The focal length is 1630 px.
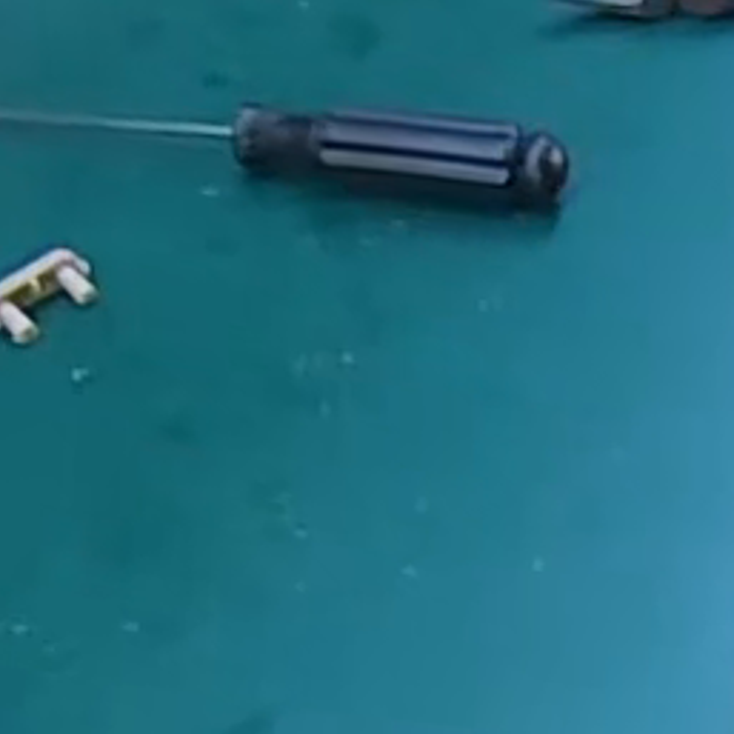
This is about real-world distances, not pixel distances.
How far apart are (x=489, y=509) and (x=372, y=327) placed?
0.146 feet

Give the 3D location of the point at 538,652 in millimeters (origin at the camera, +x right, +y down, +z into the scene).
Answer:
(24, 40, 227)

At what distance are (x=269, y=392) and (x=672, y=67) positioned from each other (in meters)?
0.110

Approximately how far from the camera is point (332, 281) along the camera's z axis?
28.4 cm

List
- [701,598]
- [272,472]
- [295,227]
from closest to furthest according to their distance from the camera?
[701,598] < [272,472] < [295,227]

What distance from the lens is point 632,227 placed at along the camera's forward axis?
0.954 feet

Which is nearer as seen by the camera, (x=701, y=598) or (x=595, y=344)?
(x=701, y=598)

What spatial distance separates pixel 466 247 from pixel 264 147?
0.140 feet

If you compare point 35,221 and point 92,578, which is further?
point 35,221

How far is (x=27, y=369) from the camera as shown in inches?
10.95

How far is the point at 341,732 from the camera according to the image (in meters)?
0.223

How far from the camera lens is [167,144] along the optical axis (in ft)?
1.015

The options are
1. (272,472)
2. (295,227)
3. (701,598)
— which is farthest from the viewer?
(295,227)

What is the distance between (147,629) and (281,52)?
13.9 cm

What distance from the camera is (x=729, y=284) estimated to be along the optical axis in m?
0.278

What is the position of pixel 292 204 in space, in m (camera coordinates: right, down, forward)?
(-0.013, -0.029, 0.298)

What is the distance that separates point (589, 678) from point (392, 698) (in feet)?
0.090

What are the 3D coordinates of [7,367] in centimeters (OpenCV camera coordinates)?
(-5.9, 0.0, 27.9)

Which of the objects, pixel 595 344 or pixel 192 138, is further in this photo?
pixel 192 138

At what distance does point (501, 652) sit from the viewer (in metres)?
0.228

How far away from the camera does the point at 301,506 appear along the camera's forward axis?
9.86 inches

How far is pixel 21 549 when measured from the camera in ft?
0.826

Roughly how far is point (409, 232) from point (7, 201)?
75 mm
